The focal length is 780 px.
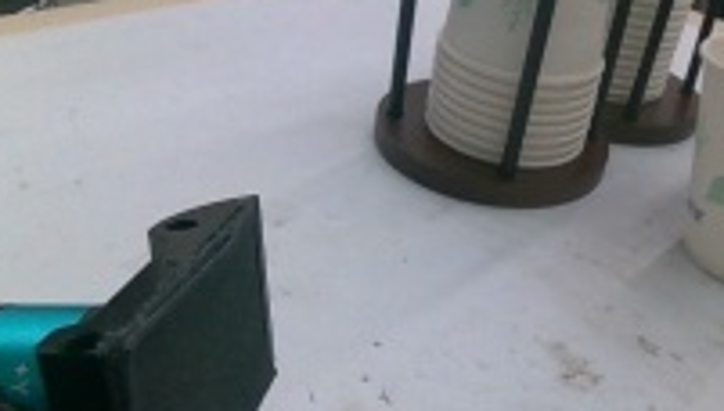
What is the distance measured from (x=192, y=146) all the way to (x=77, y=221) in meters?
0.067

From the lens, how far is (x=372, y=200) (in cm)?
31.4

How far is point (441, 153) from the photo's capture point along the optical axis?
32.8cm

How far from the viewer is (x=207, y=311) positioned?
0.088 m

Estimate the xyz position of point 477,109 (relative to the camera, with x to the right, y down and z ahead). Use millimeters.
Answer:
(47, -39, 316)

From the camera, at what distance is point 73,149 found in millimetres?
328

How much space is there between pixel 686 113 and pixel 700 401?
0.214m

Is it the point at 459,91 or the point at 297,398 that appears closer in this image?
the point at 297,398

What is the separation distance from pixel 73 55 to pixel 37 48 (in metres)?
0.018

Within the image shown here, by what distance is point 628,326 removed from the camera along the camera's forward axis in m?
0.257

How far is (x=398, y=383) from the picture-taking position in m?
0.227

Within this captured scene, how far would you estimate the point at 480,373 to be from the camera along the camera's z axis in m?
0.233

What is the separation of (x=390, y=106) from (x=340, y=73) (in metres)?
0.074

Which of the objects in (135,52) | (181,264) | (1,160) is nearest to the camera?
(181,264)

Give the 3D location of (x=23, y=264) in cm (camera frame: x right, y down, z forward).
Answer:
(-10.5, 1.9, 26.4)

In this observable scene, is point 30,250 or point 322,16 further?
point 322,16

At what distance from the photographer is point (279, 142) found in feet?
1.141

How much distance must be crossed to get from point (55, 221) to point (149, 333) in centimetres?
22.6

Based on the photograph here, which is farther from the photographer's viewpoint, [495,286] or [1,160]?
[1,160]

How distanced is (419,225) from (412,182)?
33 mm

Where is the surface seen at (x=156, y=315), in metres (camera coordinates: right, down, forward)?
(-0.019, 0.010, 0.077)

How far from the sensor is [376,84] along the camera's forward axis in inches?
16.19

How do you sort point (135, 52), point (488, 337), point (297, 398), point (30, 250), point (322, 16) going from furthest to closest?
point (322, 16) > point (135, 52) > point (30, 250) > point (488, 337) > point (297, 398)
